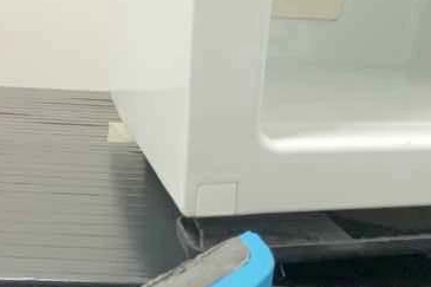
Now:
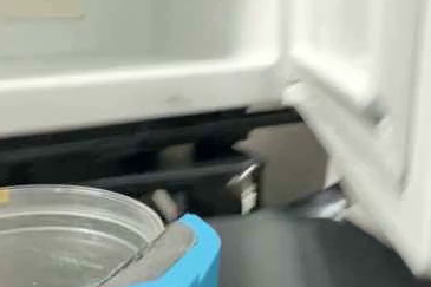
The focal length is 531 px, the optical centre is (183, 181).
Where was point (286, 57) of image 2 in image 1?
out of view
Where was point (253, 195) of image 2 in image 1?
out of view
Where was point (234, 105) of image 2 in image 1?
out of view
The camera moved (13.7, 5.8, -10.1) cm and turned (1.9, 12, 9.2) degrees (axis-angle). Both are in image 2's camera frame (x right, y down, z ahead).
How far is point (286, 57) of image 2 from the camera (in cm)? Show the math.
Match in image 1: out of view, so can't triangulate
Depth by eye ≈ 44.3 cm
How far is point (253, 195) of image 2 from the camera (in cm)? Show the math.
Match in image 1: out of view, so can't triangulate
Depth by eye ≈ 43.9 cm
